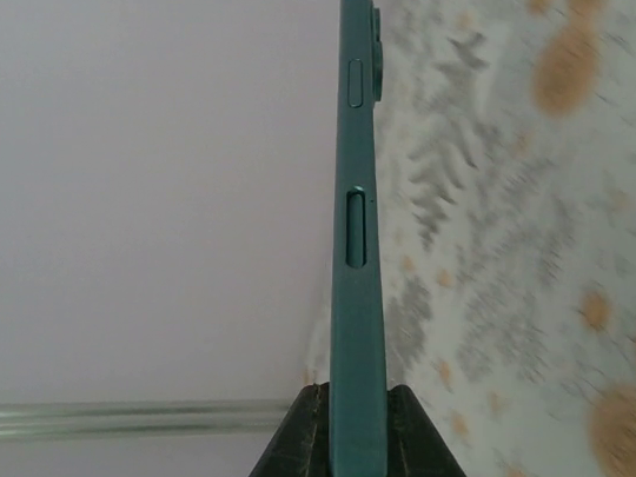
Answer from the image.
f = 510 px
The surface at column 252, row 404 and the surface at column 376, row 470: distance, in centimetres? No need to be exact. 65 cm
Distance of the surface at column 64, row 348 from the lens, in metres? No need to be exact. 0.58 m
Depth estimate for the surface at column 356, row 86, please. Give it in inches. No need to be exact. 5 in
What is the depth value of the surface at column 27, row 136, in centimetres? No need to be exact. 47 cm
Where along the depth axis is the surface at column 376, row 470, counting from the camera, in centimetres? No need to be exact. 7 cm
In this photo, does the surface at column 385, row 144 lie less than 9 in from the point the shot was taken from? no
